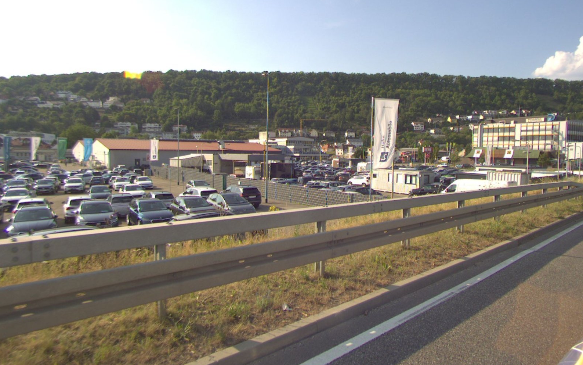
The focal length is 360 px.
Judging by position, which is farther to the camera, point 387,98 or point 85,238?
point 387,98

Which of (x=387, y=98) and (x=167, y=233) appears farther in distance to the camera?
(x=387, y=98)

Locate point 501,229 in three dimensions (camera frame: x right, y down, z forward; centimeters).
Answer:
(429, 92, 749)

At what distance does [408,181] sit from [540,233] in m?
34.9

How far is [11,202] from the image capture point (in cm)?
2609

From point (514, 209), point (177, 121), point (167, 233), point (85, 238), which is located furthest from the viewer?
point (177, 121)

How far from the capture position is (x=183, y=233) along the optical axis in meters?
14.0

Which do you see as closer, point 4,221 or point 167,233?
point 167,233

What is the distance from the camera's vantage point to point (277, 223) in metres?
20.4

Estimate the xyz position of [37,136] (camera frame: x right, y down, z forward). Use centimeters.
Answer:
(-4467, -769, 6372)

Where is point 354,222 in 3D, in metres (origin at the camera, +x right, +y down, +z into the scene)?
(1.30, 0.78, 7.57)

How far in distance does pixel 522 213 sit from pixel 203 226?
35.1ft

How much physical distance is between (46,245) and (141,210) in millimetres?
7934

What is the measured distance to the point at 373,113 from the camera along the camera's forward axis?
21.0 meters

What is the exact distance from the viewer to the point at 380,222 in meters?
7.59

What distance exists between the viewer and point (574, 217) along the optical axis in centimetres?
975

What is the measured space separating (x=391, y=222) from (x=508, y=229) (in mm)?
2323

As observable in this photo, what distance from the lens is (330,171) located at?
57465 mm

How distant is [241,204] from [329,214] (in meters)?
5.73

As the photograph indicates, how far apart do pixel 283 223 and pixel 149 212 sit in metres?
7.07

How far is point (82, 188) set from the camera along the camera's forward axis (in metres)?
44.3

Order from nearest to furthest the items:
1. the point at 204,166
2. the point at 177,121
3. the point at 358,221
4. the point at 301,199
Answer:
the point at 358,221
the point at 301,199
the point at 177,121
the point at 204,166

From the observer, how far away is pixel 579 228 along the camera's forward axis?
327 inches
